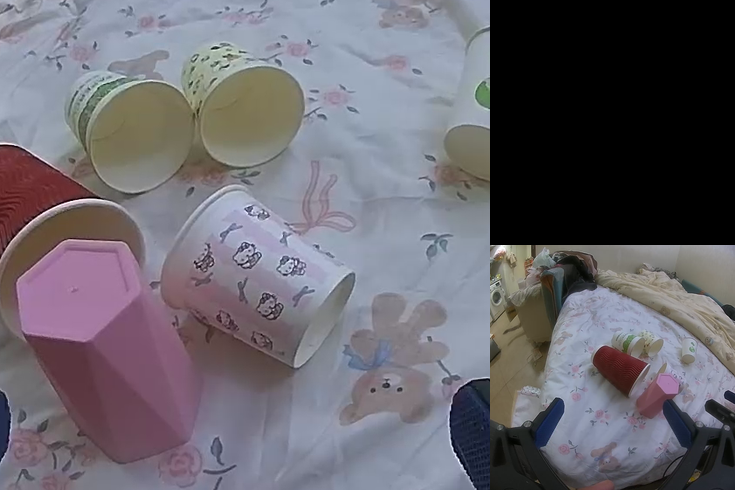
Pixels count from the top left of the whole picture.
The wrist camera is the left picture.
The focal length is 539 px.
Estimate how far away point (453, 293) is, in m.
0.265
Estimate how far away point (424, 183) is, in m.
0.314
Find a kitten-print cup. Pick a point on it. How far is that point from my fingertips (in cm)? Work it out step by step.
Where the fingertips would meet: at (233, 381), depth ~ 12.9 cm
Kitten-print cup: at (256, 299), depth ~ 23.1 cm
Forward = object depth - fingertip depth = 23.1 - 12.9 = 10.2 cm
Right of the fingertips ~ 1.1 cm
Down from the fingertips ~ -0.8 cm
Total distance = sqrt(forward**2 + right**2 + down**2) = sqrt(10.2**2 + 1.1**2 + (-0.8)**2) = 10.3 cm
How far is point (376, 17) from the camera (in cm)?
43.6
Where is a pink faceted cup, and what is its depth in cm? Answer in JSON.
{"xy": [112, 351], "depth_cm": 18.7}
